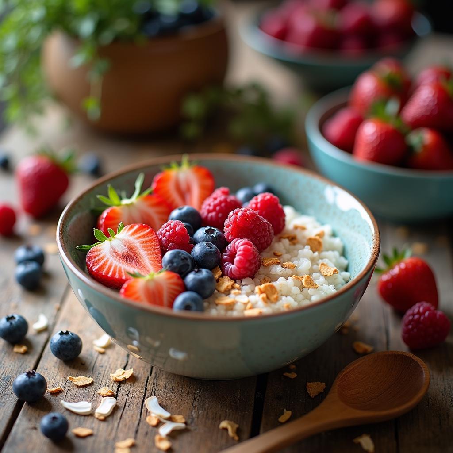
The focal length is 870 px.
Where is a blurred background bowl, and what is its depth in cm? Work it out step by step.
Location: (324, 61)
Opposite edges: (243, 39), (427, 35)
Apparent size = √((427 - 243)² + (39 - 35)²) = 184 px
Physical size ≈ 14.5 cm
Distance from the camera = focal length × physical size / apparent size = 870 × 14.5 / 184 = 68.6 cm
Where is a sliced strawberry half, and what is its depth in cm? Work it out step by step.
Location: (123, 254)
Opposite edges: (87, 266), (158, 242)
Apparent size = √((158 - 87)² + (266 - 242)²) = 75 px
Physical size ≈ 3.7 cm
Distance from the camera = focal length × physical size / apparent size = 870 × 3.7 / 75 = 42.9 cm
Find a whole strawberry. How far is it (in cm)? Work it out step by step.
Location: (43, 181)
Opposite edges: (26, 212), (68, 152)
Apparent size = √((68 - 26)² + (212 - 152)²) = 73 px
Physical size ≈ 4.7 cm
Distance from the camera = focal length × physical size / apparent size = 870 × 4.7 / 73 = 56.0 cm
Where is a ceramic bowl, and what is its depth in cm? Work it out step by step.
Location: (224, 333)
Opposite edges: (79, 301), (376, 256)
Apparent size = √((376 - 79)² + (301 - 256)²) = 300 px
Physical size ≈ 13.9 cm
Distance from the camera = focal length × physical size / apparent size = 870 × 13.9 / 300 = 40.3 cm
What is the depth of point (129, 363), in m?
0.44
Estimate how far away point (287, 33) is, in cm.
71.5
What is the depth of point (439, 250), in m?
0.53
